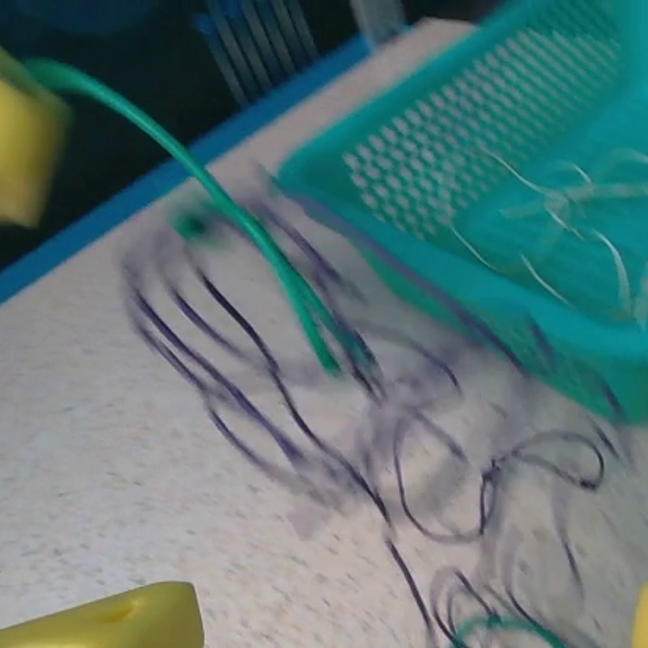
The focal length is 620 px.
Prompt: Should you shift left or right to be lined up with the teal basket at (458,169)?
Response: Right.

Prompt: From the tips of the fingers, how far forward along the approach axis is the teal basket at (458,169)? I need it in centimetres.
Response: 37.3 centimetres.

